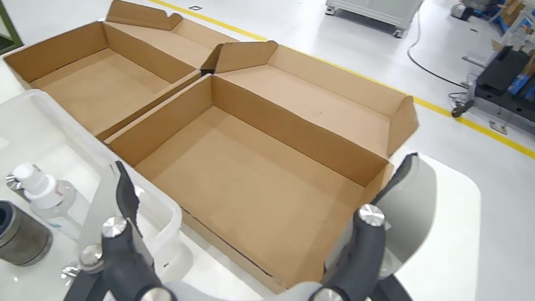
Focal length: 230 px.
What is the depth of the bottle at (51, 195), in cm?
21.4
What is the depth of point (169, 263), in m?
0.273
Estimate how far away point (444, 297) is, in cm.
26.8
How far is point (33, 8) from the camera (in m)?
2.111
